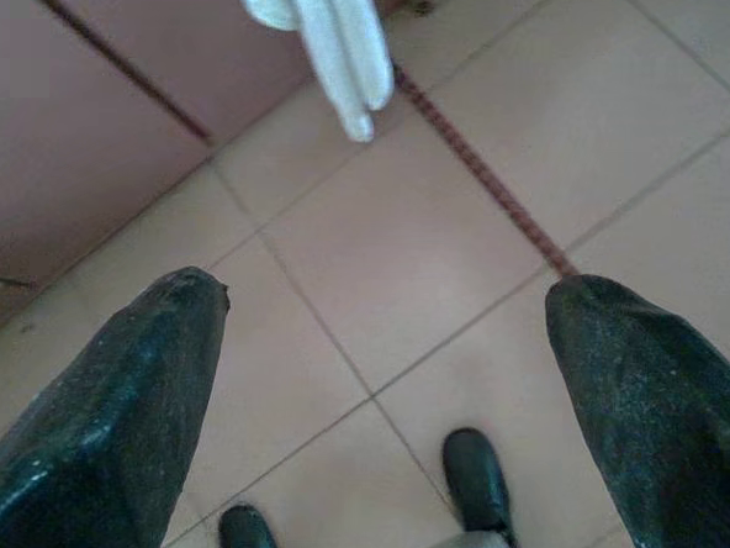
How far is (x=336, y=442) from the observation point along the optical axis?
700 mm

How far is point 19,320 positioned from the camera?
86.9 cm

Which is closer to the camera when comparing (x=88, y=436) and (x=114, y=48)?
(x=88, y=436)

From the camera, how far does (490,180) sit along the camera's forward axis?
702 millimetres

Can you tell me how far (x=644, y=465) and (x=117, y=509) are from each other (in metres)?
0.071

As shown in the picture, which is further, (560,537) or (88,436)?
(560,537)

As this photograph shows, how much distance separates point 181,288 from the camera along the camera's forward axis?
84 millimetres

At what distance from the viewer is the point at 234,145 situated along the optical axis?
810mm

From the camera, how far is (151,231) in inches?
32.71

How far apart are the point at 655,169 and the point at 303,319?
525 mm

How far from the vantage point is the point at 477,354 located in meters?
0.669

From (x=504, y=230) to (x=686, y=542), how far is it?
64.7cm

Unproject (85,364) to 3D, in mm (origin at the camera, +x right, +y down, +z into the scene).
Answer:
(-38, 12, 66)

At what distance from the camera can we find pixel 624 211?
2.111 ft

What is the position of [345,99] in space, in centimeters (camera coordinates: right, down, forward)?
(-2.4, -21.3, 59.8)

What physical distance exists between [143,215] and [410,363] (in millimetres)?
516

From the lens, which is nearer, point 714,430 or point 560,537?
point 714,430

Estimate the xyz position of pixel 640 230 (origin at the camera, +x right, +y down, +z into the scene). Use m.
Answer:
(0.360, -0.057, 0.640)

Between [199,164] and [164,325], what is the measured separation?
31.62 inches

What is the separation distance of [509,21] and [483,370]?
51.6 centimetres

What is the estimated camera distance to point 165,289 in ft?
0.275

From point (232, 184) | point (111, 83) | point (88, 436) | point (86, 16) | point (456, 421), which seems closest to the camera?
point (88, 436)

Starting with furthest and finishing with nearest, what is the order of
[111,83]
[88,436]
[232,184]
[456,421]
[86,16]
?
[232,184]
[456,421]
[111,83]
[86,16]
[88,436]
